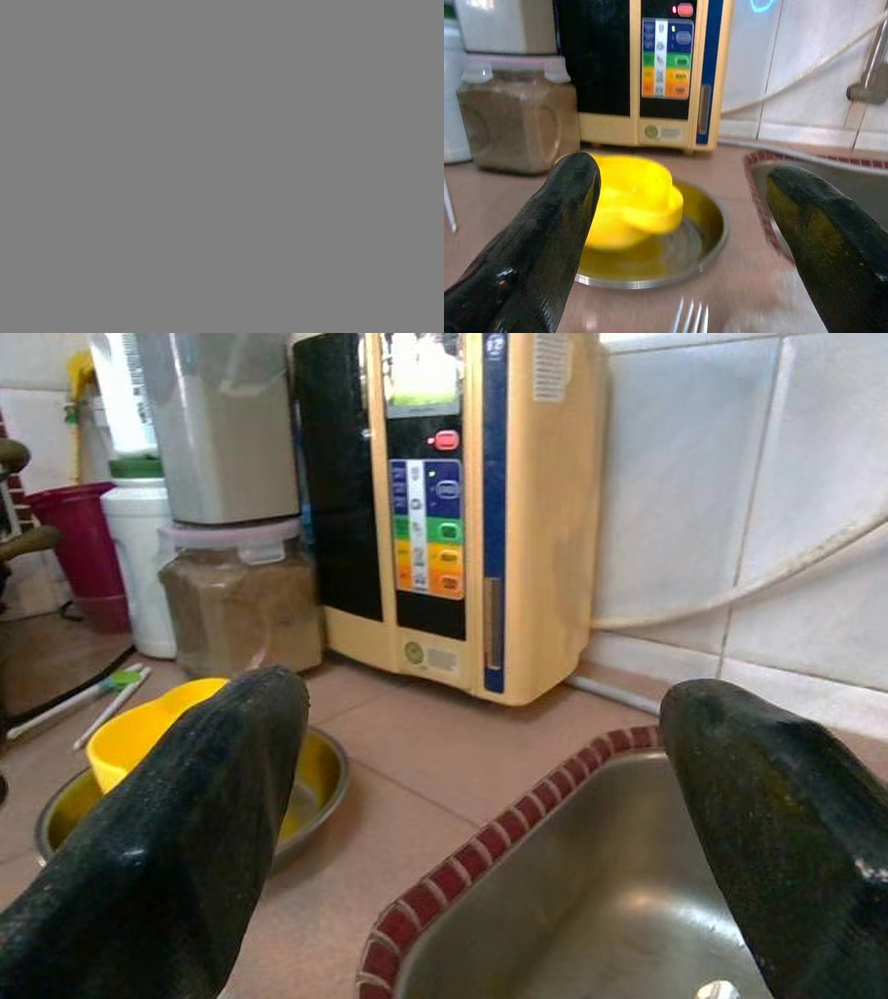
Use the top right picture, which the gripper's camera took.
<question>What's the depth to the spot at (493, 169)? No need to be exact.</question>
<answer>38 cm</answer>
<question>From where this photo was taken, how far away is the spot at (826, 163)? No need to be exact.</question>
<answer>49 cm</answer>
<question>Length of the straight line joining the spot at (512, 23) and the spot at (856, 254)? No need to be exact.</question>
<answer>38 cm</answer>
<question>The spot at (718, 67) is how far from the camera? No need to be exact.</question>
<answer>39 cm</answer>
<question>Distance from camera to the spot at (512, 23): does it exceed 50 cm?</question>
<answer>No</answer>
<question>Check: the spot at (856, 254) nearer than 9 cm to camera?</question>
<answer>Yes</answer>
